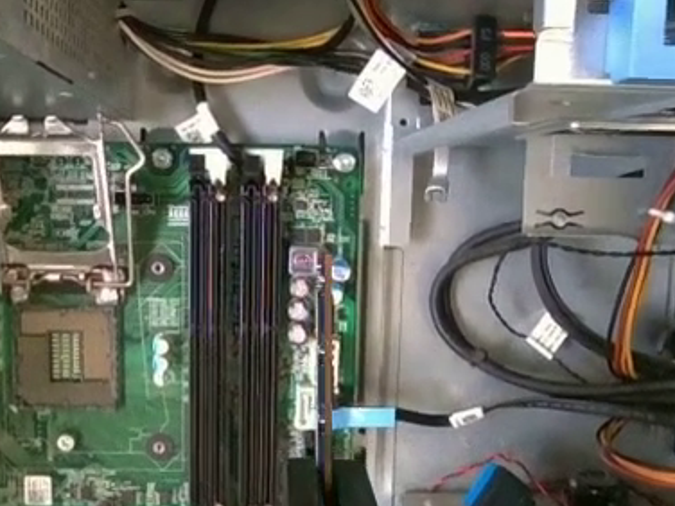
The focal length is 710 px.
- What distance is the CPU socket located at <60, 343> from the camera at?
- around 278 millimetres
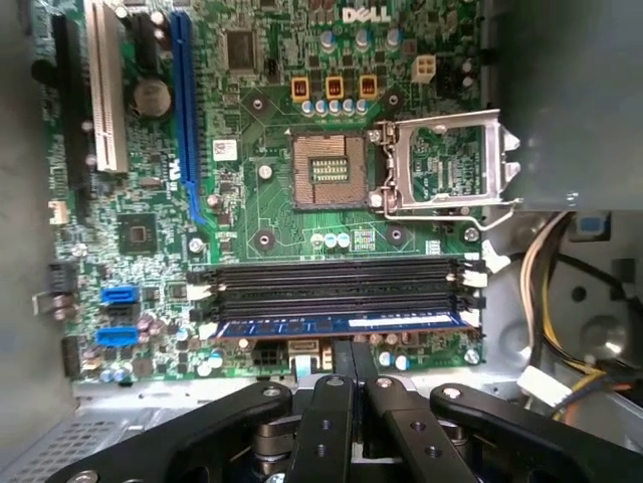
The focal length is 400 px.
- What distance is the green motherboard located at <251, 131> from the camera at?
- around 221 millimetres
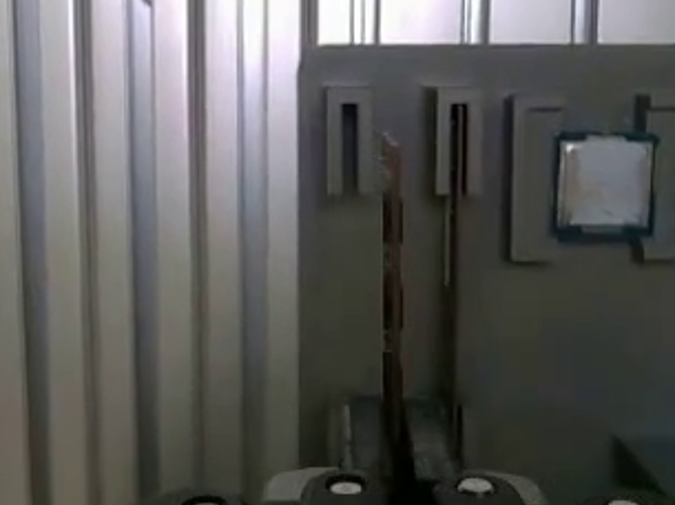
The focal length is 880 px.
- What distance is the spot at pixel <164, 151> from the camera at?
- around 308 millimetres
